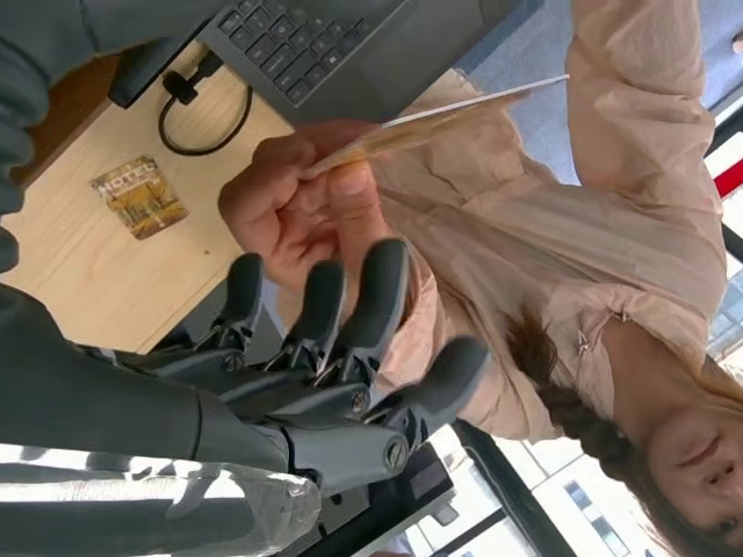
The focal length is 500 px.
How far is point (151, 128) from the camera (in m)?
0.42
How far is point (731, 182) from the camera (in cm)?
117.0
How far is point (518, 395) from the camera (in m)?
0.68
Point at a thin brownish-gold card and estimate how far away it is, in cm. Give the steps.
Location: (134, 190)
Edge pixels: (116, 213), (165, 182)
Span in pixels = √((165 - 116)² + (213 - 182)²) = 58 px
Physical span ≈ 5.2 cm
Depth = focal length · physical span / span in pixels = 500 · 5.2 / 58 = 44.8 cm
